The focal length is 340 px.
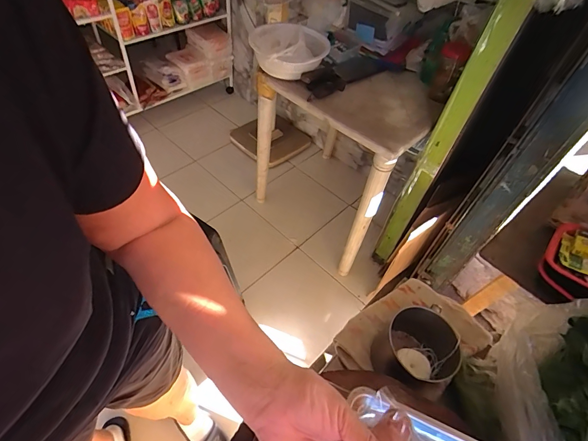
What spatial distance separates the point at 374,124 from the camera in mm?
1057

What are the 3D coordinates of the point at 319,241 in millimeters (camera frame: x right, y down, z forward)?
(119, 99, 1610)

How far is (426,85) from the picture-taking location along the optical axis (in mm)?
1168

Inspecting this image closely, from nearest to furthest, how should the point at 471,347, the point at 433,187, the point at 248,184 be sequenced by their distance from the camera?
the point at 471,347 → the point at 433,187 → the point at 248,184

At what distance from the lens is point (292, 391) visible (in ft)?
0.921

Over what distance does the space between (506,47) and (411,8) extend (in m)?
0.491

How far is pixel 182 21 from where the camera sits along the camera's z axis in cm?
170.9

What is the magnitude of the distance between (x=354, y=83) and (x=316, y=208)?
0.707 metres

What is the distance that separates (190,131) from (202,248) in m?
1.792

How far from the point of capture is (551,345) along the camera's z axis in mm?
510

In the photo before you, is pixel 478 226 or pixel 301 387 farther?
pixel 478 226

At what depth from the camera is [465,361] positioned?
614 millimetres

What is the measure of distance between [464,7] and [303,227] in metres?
1.037

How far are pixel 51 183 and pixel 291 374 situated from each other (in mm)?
227

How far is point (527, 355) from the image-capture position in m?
0.472

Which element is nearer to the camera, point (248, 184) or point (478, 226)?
point (478, 226)

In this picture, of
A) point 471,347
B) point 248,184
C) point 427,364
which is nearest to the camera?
point 427,364

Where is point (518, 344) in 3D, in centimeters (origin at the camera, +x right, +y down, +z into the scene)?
(31.8, 17.6, 49.4)

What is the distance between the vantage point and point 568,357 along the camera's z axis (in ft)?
1.601

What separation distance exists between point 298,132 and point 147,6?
3.118 ft

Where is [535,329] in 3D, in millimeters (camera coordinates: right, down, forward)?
(345, 156, 499)

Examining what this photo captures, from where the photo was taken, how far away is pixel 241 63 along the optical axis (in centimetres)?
201.4

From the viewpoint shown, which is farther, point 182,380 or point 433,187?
point 433,187
